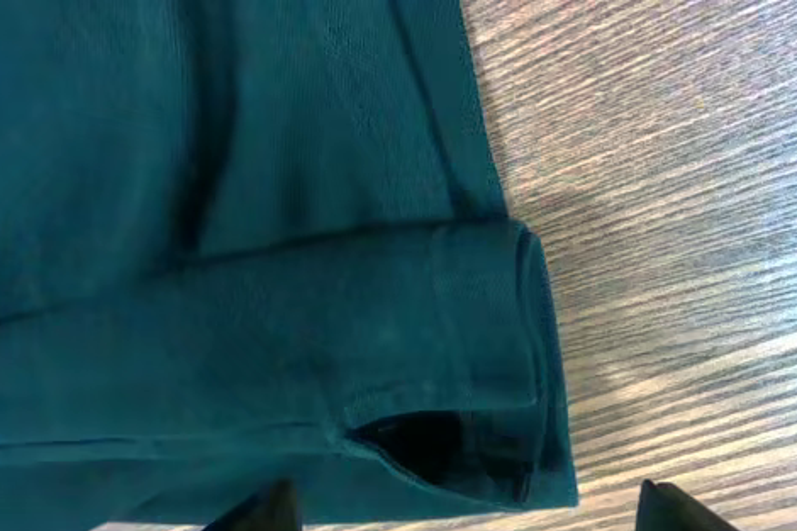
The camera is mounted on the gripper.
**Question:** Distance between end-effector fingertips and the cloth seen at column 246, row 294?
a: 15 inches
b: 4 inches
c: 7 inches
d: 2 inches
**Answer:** b: 4 inches

